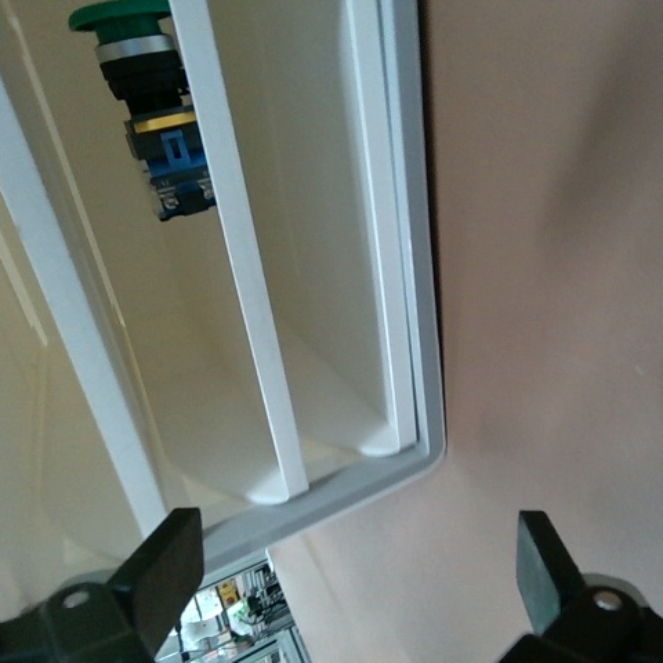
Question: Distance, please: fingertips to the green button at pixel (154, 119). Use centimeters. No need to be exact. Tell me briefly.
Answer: My estimate: 17cm.

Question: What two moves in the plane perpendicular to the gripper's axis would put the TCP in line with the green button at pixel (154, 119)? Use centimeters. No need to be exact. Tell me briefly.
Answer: It's 8cm left and 14cm up in the gripper's frame.

